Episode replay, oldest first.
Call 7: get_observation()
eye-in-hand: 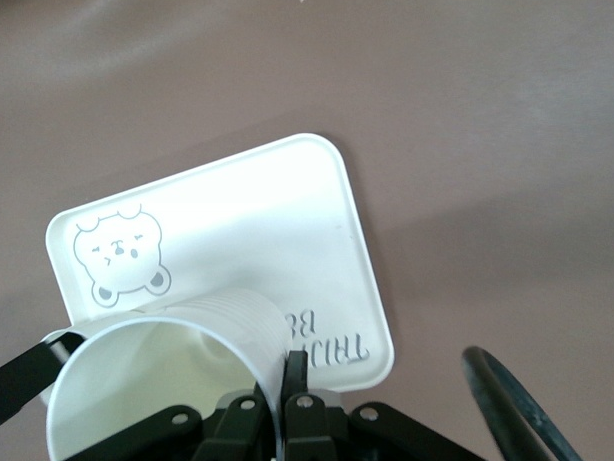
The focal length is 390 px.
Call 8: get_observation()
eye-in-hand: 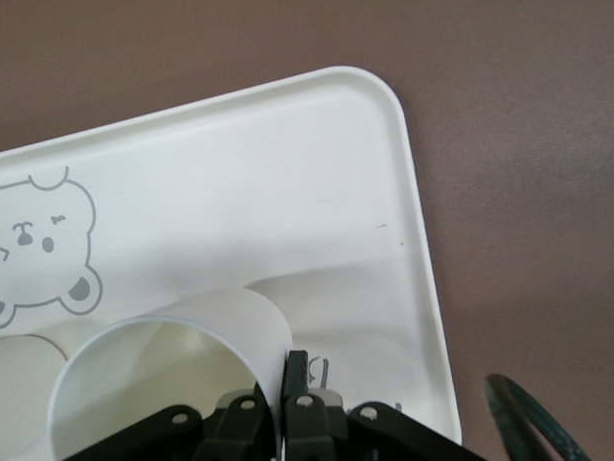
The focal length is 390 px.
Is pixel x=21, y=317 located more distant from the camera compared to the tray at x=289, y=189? Yes
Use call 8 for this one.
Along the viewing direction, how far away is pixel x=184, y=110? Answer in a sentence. Pixel x=184, y=110 sits 8.4 inches from the camera.
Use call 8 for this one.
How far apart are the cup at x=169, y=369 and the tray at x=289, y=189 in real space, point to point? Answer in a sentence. As the crow flies, the cup at x=169, y=369 to the tray at x=289, y=189 is 4.3 inches.
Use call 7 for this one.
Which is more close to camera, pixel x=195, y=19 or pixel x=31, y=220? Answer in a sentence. For pixel x=195, y=19 versus pixel x=31, y=220, closer to the camera is pixel x=195, y=19.
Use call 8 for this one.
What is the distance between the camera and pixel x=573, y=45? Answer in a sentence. Measured from the camera, pixel x=573, y=45 is 7.4 inches away.
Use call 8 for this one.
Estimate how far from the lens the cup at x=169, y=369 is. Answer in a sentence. Along the camera's viewing axis, the cup at x=169, y=369 is 7.2 inches out.
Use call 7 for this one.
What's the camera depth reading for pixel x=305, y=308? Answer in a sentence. The z-distance from the camera to pixel x=305, y=308 is 13.6 inches.
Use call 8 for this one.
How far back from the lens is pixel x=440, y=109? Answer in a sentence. Pixel x=440, y=109 has a depth from the camera of 7.9 inches.
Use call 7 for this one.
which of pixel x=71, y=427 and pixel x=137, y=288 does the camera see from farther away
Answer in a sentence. Of the two, pixel x=71, y=427 and pixel x=137, y=288, the farther is pixel x=137, y=288.
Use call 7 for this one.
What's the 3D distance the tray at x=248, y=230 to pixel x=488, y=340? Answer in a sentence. The distance of the tray at x=248, y=230 from pixel x=488, y=340 is about 8.8 inches.
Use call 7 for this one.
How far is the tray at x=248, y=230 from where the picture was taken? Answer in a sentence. The range from the camera to the tray at x=248, y=230 is 13.7 inches.
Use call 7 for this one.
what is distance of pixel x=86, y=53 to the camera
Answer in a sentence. Pixel x=86, y=53 sits 14.4 inches from the camera.
